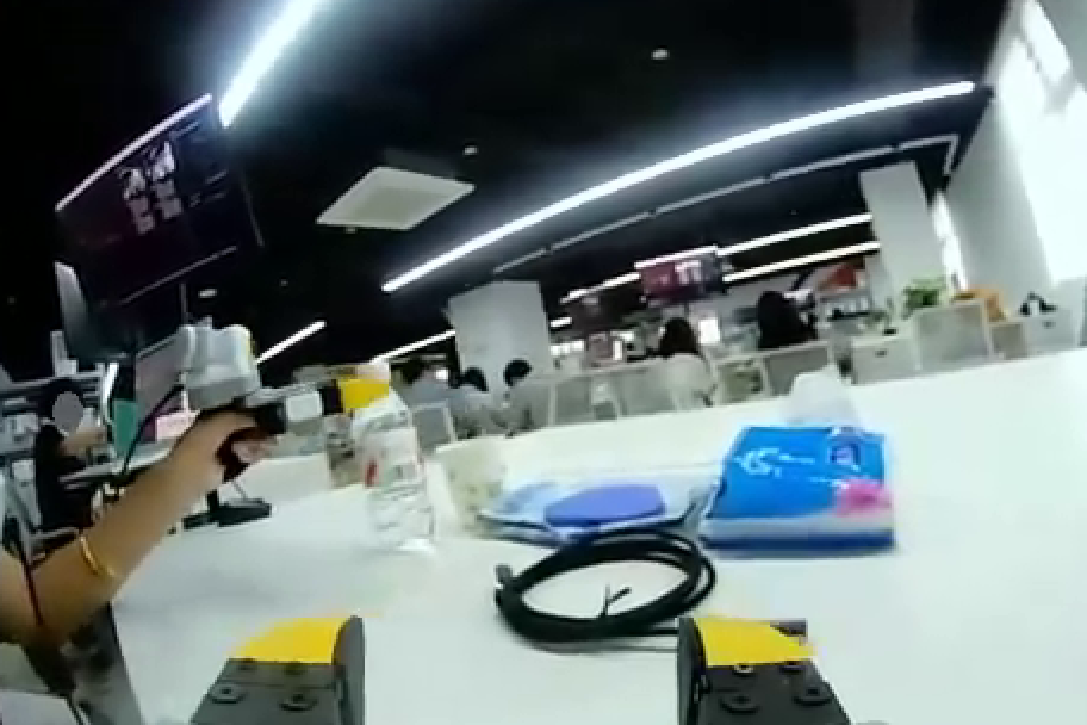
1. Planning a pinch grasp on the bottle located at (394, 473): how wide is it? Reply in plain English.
I'd put it at 5.8 centimeters.
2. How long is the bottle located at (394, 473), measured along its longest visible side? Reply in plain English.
Roughly 13.5 centimeters at its longest.
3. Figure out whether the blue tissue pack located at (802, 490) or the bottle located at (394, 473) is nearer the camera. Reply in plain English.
I'd say the blue tissue pack.
